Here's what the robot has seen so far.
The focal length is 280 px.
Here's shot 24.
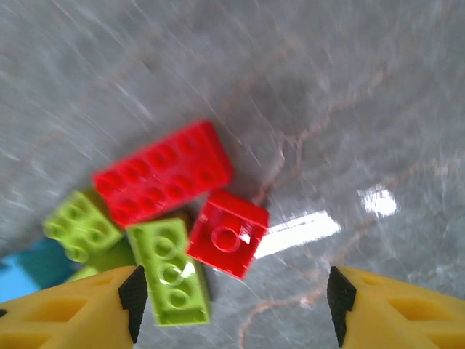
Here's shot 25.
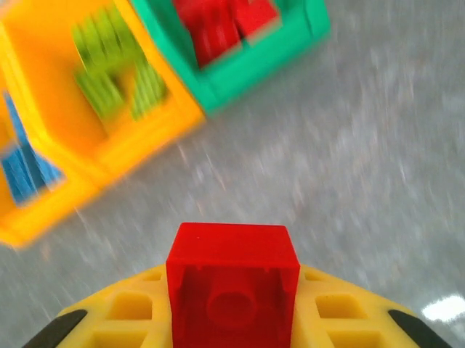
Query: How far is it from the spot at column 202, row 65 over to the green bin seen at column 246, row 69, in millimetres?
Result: 53 millimeters
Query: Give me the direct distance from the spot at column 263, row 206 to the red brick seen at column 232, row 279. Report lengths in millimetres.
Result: 189 millimeters
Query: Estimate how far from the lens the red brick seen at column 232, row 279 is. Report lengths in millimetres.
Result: 65 millimeters
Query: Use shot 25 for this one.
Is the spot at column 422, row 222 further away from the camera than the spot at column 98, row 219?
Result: No
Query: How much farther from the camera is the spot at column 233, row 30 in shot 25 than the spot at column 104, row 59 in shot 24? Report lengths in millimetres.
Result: 105 millimeters
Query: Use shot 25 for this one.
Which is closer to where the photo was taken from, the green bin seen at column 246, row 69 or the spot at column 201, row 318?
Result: The spot at column 201, row 318
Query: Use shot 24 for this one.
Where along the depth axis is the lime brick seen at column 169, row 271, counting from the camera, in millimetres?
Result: 158 millimeters
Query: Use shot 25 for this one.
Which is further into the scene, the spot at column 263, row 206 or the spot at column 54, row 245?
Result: The spot at column 54, row 245
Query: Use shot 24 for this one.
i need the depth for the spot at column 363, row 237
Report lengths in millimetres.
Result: 149 millimeters
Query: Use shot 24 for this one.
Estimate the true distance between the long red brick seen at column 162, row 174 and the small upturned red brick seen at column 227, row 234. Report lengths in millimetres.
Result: 43 millimeters
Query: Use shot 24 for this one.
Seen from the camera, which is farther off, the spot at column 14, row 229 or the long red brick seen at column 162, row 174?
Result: The spot at column 14, row 229
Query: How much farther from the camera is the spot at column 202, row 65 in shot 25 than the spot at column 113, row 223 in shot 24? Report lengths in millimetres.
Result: 111 millimeters
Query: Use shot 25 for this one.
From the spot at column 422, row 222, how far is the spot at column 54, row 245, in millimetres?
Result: 360 millimeters
